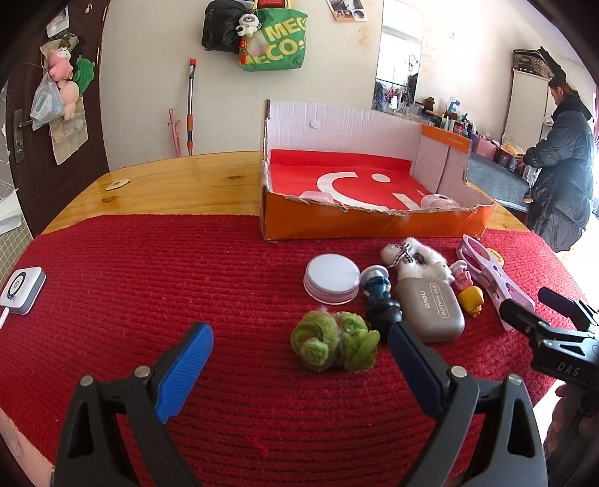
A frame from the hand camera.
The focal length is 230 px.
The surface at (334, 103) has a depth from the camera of 109.5cm.
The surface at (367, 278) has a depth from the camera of 15.5cm.
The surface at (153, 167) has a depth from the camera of 38.1cm.
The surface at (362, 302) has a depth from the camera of 15.1cm.
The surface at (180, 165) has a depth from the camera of 37.8cm.
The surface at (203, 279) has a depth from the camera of 15.9cm.
